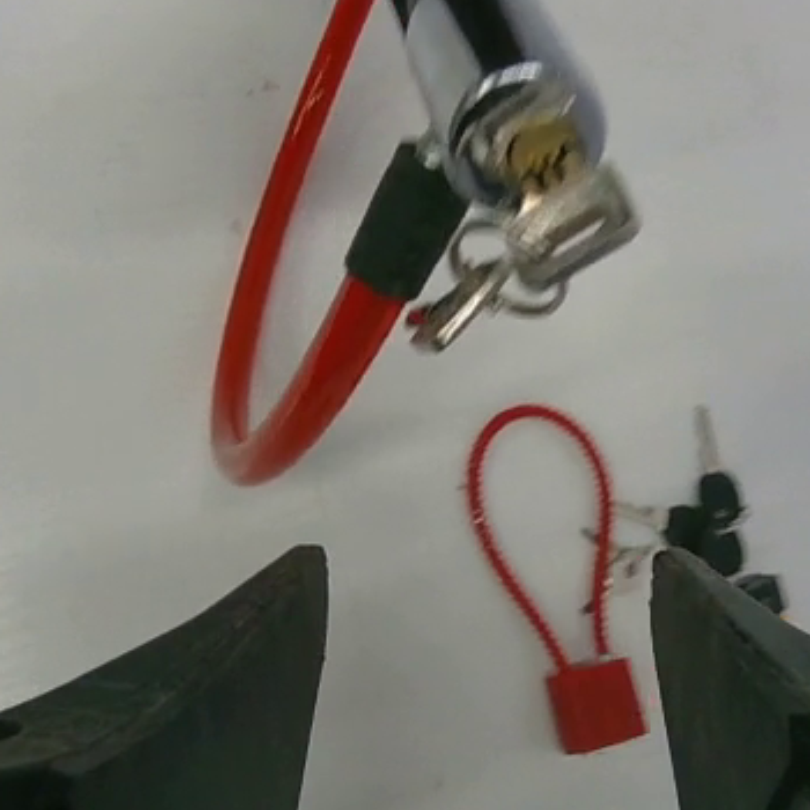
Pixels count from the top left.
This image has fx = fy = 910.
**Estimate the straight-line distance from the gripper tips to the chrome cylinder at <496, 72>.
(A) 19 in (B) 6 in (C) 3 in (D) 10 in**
C

